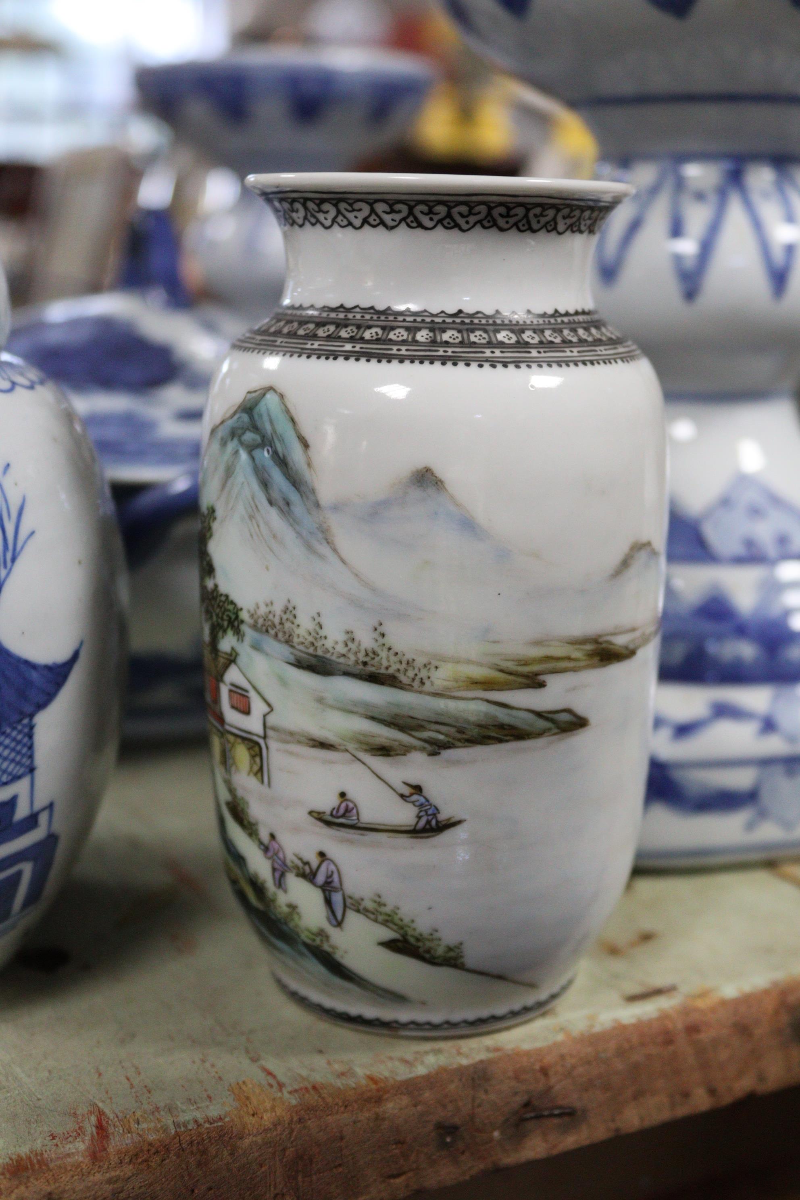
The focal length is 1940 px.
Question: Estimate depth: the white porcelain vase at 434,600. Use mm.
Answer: Approximately 512 millimeters.

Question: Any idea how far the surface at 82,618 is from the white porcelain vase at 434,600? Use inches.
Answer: Approximately 4.2 inches.

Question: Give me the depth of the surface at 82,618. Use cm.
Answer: Approximately 55.0 centimeters.

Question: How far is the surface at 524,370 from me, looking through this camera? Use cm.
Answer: Approximately 51.4 centimeters.

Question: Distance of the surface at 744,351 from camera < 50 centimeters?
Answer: No.

